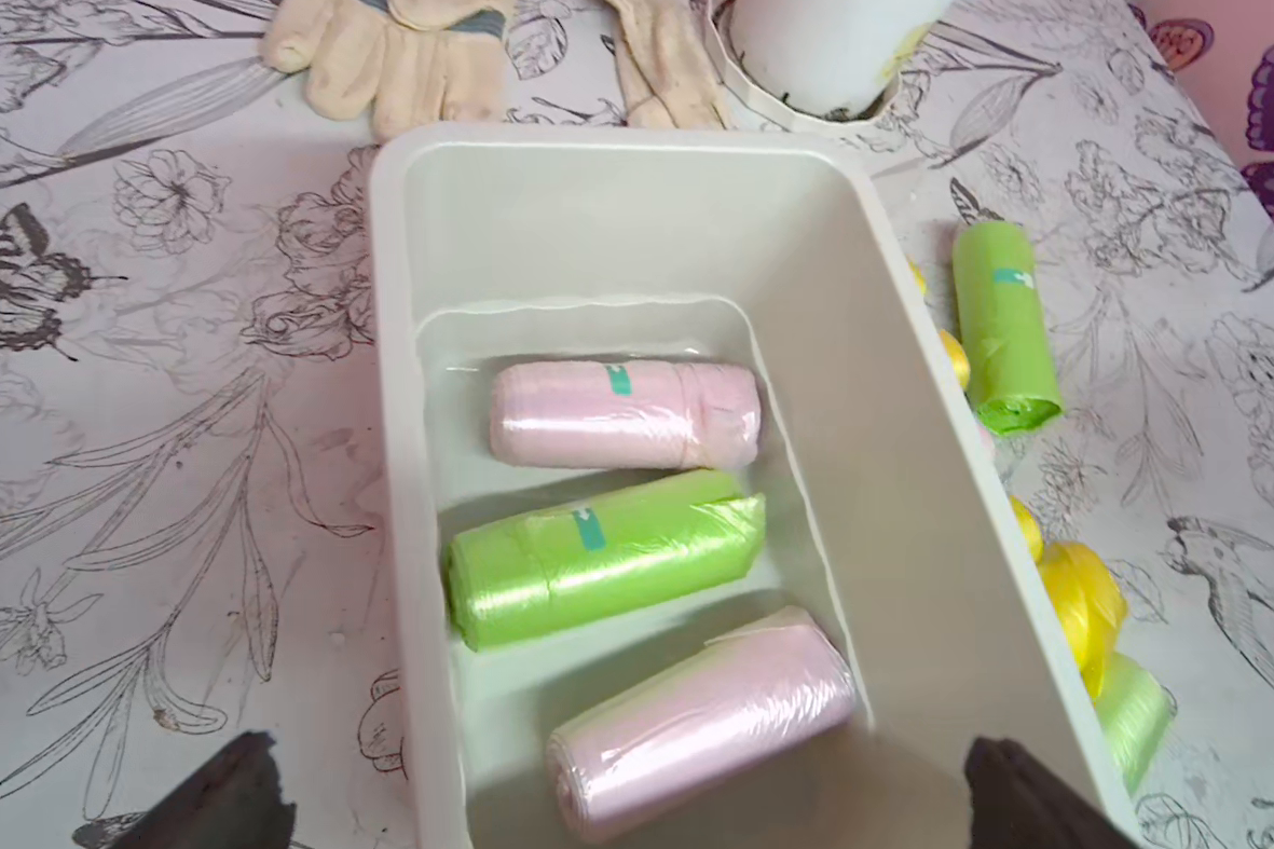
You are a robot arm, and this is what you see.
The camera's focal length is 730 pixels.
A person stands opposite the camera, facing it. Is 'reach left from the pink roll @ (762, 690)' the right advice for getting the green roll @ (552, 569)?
No
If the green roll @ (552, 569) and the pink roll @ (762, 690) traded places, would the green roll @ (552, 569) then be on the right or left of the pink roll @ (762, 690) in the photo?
Right
